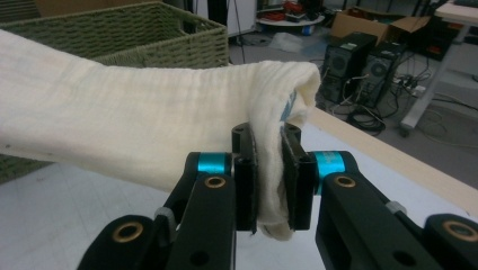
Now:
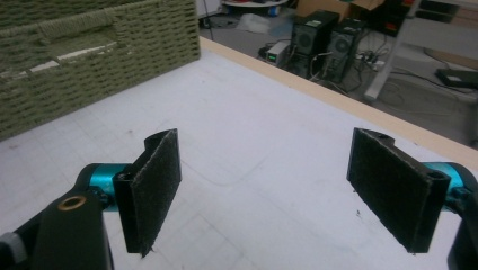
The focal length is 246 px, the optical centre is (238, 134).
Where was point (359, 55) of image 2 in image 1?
[396, 79]
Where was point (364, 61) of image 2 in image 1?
[402, 85]
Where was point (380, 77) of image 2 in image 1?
[420, 104]
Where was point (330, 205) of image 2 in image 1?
out of view
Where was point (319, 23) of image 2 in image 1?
[355, 45]
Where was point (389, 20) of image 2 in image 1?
[433, 44]
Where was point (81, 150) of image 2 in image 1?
[101, 189]
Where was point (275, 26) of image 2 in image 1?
[308, 45]
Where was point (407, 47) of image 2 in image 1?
[452, 72]
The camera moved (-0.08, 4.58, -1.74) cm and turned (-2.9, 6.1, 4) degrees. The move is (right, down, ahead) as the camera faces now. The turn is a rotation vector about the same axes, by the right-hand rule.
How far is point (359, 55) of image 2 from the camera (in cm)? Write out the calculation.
Match in image 1: (396, 79)
Lens distortion: small
With the camera's turn undone = (396, 79) rotated by (2.9, -6.1, -4) degrees = (359, 60)
Shift in y = 60 - 55 = 5 px, too small to triangulate
Depth ≈ 199.0 cm
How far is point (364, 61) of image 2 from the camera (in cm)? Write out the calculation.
Match in image 1: (402, 85)
Lens distortion: small
With the camera's turn undone = (402, 85) rotated by (2.9, -6.1, -4) degrees = (364, 65)
Shift in y = 65 - 61 = 4 px, too small to triangulate
Depth ≈ 188.4 cm
